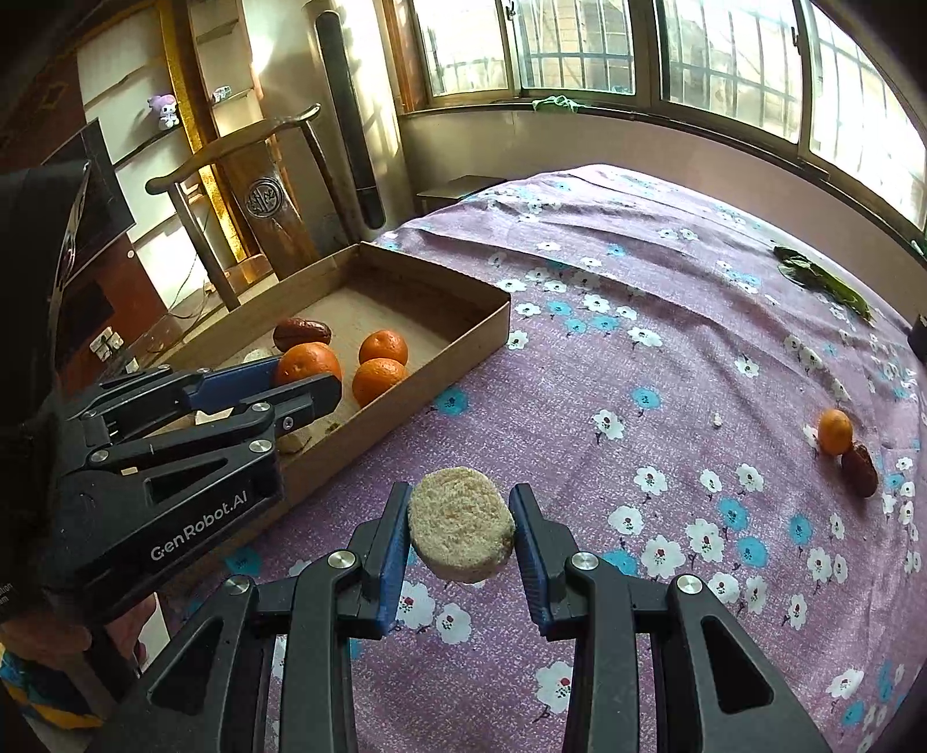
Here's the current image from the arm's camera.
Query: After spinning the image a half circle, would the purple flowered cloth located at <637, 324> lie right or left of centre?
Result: Left
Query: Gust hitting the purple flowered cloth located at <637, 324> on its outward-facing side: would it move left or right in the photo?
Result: Left
